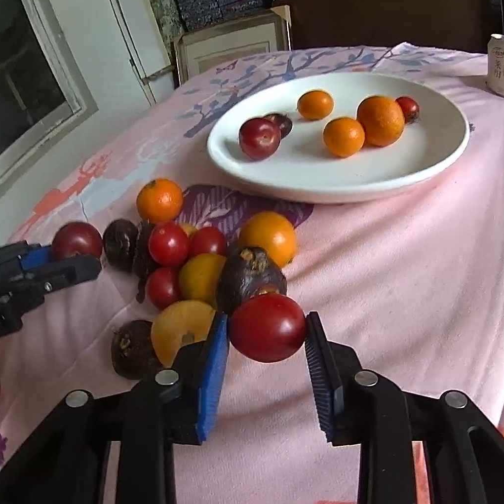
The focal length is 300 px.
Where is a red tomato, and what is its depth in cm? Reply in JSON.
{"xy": [266, 327], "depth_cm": 10.6}
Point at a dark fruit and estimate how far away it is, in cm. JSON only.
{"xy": [250, 274], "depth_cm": 15.9}
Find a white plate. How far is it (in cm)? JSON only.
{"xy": [302, 171], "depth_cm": 26.2}
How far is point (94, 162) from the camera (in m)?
0.435
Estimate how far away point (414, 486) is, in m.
0.040
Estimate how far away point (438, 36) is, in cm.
80.0
